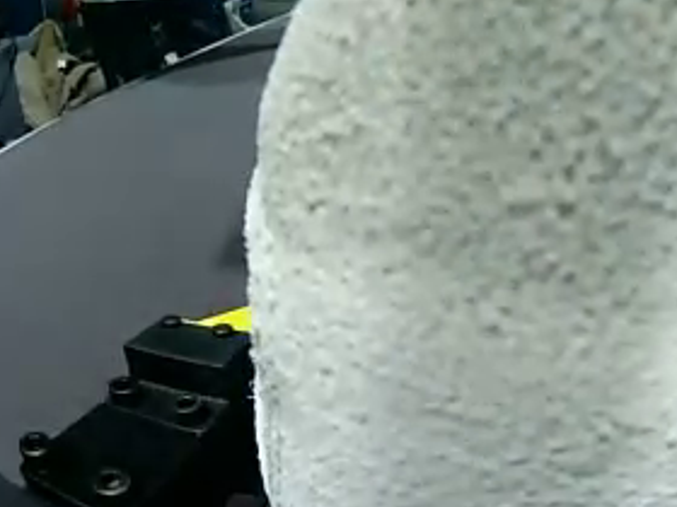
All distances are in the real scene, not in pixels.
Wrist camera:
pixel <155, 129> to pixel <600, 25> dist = 338 mm
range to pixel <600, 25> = 40 mm
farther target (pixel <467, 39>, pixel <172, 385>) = Pixel <172, 385>
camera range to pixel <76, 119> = 372 mm
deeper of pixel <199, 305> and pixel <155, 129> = Pixel <155, 129>
